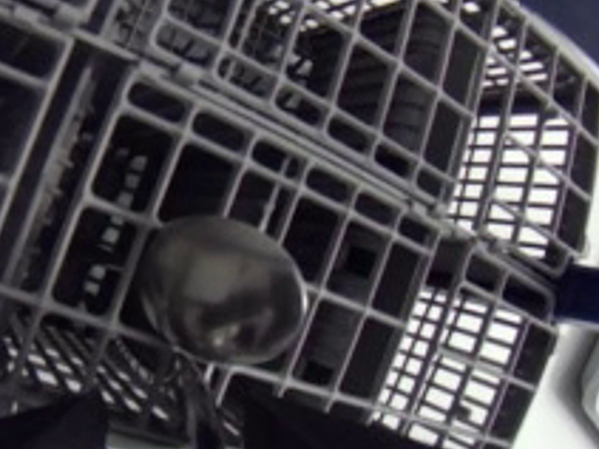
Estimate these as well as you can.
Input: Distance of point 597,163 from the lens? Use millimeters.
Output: 203 millimeters.
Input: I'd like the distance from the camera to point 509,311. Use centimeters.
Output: 18.1 centimeters.
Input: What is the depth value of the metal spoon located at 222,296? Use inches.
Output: 4.3 inches.
